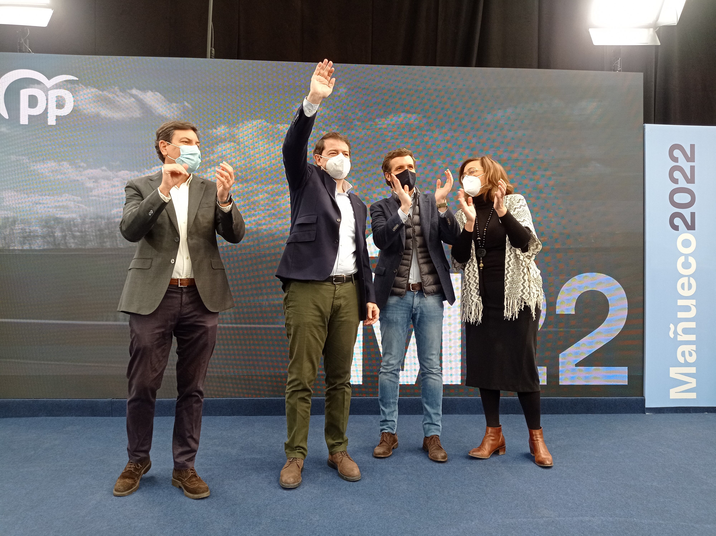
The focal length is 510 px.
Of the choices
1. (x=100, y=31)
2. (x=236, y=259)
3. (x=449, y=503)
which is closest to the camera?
(x=449, y=503)

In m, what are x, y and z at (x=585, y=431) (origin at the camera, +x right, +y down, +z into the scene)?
(1.41, 1.01, 3.14)

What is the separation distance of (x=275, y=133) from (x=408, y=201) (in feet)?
4.69

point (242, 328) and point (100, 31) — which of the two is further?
point (100, 31)

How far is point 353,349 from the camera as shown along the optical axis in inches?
95.4

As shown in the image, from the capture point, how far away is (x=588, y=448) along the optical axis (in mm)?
2822

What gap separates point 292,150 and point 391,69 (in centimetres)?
167

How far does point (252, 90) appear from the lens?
3.48 m

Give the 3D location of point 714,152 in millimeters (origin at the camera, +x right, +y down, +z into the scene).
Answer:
(2502, -813, 3551)

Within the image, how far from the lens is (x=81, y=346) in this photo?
11.2ft

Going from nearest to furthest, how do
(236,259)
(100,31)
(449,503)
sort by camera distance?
(449,503), (236,259), (100,31)

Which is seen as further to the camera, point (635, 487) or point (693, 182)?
point (693, 182)

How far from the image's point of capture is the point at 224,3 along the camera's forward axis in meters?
4.16

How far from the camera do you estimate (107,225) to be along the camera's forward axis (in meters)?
3.43

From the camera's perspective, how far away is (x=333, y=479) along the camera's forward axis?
2.35 metres

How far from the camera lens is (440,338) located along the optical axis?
2732 millimetres

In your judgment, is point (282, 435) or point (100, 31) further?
point (100, 31)

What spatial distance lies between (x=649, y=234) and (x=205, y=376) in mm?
3075

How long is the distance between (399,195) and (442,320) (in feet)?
2.34

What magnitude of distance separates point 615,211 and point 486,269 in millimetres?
1513

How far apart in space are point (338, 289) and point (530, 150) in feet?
6.59

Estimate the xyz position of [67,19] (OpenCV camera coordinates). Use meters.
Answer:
(-2.36, -2.02, 4.11)

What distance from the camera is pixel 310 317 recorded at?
2.33 meters
